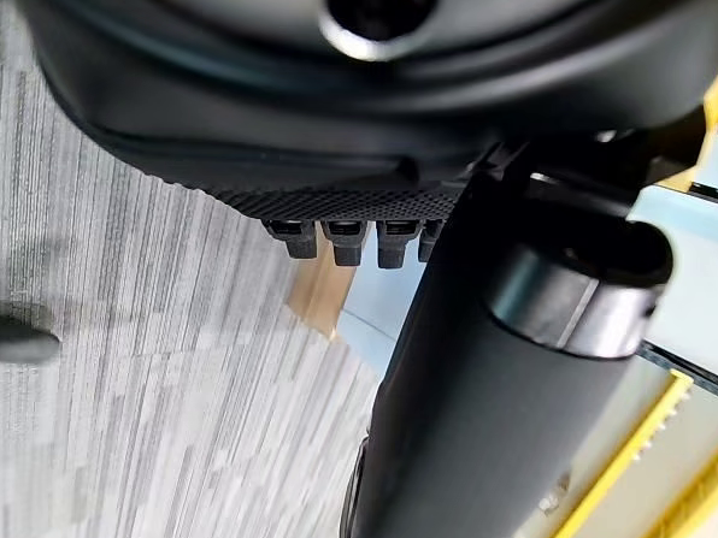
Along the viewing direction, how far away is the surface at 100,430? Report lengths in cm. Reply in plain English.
Judging by eye, the surface at 100,430 is 75.0 cm from the camera.
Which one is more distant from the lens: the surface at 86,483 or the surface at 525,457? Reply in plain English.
Between the surface at 86,483 and the surface at 525,457, the greater distance from the camera belongs to the surface at 86,483.
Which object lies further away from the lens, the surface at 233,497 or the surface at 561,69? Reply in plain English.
Seen from the camera, of the surface at 233,497 and the surface at 561,69 the further one is the surface at 233,497.
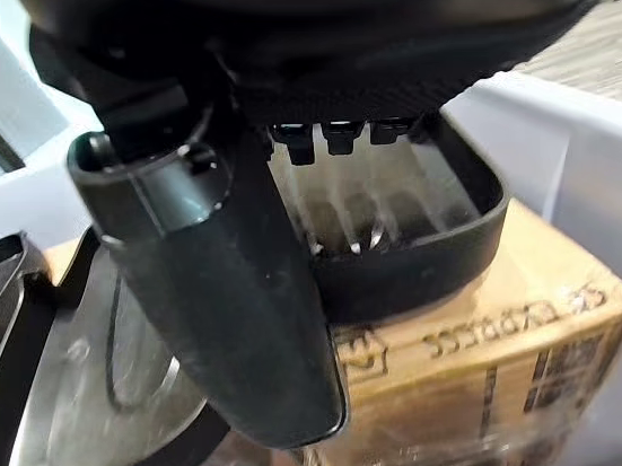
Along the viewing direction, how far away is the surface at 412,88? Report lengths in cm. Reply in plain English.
Judging by eye, the surface at 412,88 is 6.1 cm from the camera.
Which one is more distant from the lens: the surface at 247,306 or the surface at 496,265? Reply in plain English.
Between the surface at 247,306 and the surface at 496,265, the greater distance from the camera belongs to the surface at 496,265.
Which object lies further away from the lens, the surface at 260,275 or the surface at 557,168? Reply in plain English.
Seen from the camera, of the surface at 260,275 and the surface at 557,168 the further one is the surface at 557,168.
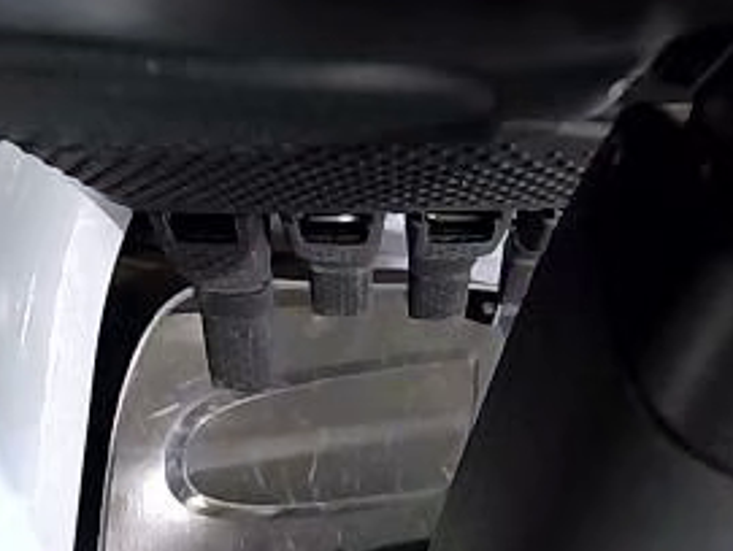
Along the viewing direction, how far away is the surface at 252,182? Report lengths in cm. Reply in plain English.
Judging by eye, the surface at 252,182 is 8.9 cm from the camera.
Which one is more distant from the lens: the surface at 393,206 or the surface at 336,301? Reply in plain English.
Between the surface at 393,206 and the surface at 336,301, the greater distance from the camera belongs to the surface at 336,301.
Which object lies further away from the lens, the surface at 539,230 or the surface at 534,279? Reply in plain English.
Seen from the camera, of the surface at 539,230 and the surface at 534,279 the further one is the surface at 539,230.
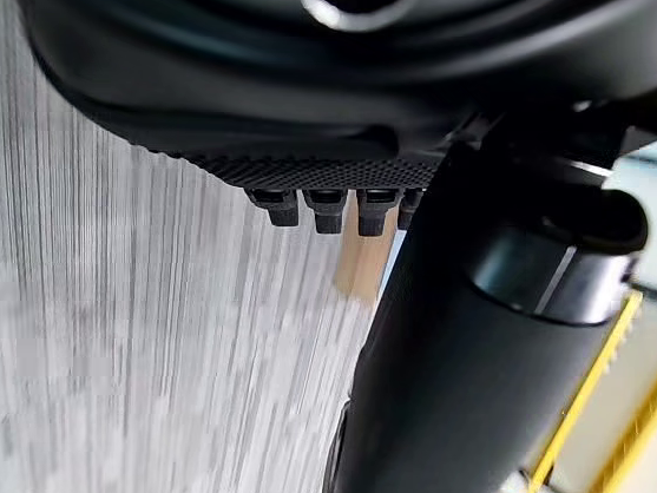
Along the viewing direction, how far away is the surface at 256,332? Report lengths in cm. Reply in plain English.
Judging by eye, the surface at 256,332 is 101.8 cm from the camera.
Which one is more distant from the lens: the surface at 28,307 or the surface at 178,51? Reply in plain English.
Between the surface at 28,307 and the surface at 178,51, the greater distance from the camera belongs to the surface at 28,307.
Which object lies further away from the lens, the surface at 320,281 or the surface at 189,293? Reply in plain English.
Seen from the camera, of the surface at 320,281 and the surface at 189,293 the further one is the surface at 320,281.
